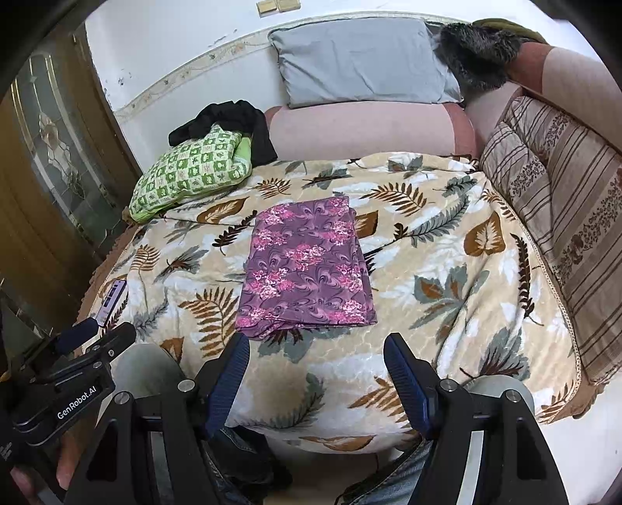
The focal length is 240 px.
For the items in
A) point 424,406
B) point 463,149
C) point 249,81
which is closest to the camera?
point 424,406

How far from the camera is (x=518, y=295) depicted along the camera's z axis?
0.315 meters

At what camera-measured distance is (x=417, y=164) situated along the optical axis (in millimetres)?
636

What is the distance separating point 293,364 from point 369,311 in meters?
0.143

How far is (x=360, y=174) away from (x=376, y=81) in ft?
1.234

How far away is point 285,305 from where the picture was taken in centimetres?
36.8

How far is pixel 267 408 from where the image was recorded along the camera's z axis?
1.051ft

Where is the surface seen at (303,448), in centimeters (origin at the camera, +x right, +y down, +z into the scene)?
(-2.1, 39.3, 43.6)

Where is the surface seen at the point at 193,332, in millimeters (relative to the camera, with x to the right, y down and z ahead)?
(-229, 111, 410)

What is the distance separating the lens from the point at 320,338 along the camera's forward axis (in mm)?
367

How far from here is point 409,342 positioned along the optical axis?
1.086 feet

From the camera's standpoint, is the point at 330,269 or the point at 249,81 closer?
the point at 330,269

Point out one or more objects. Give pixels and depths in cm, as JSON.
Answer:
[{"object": "bed", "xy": [446, 280], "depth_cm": 38.0}]

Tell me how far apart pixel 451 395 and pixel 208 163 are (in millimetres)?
806

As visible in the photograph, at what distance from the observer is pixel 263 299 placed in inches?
15.84

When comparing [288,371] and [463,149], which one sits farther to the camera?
[463,149]

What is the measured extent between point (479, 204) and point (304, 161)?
552 millimetres

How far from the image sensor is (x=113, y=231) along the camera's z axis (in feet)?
3.119
